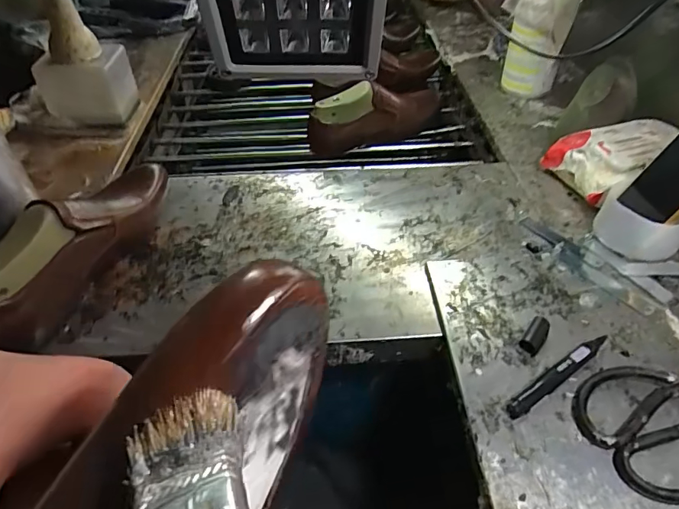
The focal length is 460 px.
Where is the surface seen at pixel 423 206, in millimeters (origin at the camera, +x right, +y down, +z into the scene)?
(111, -64, 606)

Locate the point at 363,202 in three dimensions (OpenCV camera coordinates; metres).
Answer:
(0.033, -0.070, 0.614)

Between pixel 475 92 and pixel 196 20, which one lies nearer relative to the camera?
pixel 475 92

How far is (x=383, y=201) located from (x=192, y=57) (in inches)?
30.38

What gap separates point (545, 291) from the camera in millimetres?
489

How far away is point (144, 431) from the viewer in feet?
0.37

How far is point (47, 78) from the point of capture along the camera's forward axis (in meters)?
0.72

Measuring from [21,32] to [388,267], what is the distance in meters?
1.85

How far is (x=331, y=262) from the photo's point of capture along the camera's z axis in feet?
1.75

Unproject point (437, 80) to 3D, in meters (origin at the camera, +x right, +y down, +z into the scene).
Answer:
(0.212, -0.377, 0.989)

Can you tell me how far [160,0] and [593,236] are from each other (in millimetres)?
1191

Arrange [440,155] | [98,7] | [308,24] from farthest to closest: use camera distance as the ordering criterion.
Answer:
[98,7], [440,155], [308,24]

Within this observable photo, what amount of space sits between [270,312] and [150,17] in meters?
1.25

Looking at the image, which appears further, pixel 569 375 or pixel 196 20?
pixel 196 20

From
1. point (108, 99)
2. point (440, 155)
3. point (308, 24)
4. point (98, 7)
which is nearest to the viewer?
point (308, 24)

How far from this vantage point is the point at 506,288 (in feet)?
1.62

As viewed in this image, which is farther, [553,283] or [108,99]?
[108,99]

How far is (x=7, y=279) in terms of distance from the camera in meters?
0.42

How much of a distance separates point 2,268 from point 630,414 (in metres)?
0.57

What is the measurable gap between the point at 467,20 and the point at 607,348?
0.95 meters

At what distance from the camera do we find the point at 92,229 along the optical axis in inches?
19.29

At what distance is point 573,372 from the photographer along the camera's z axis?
1.339 feet

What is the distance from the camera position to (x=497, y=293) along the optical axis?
489mm
